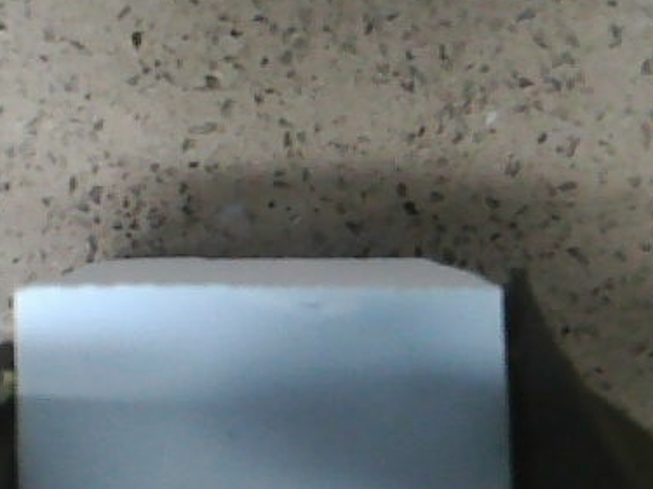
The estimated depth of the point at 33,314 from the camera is 10 cm.
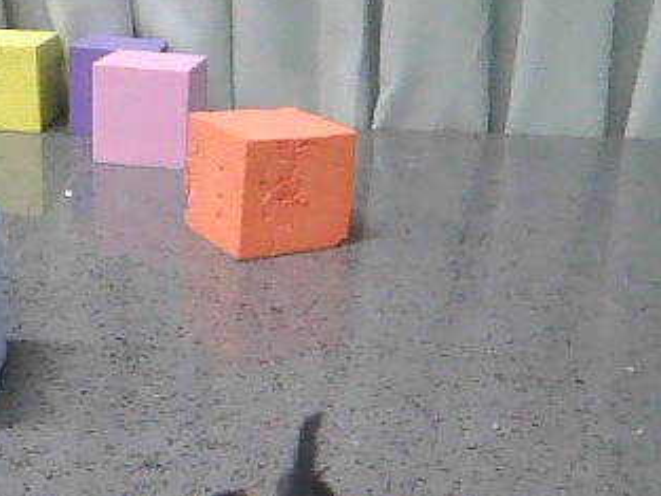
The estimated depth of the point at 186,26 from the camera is 76 cm.
